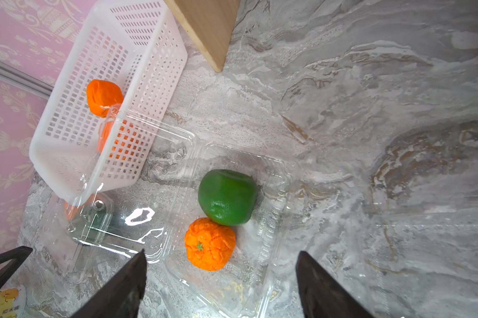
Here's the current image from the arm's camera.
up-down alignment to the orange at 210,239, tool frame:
Down by 3 inches.
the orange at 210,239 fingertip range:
5 inches.
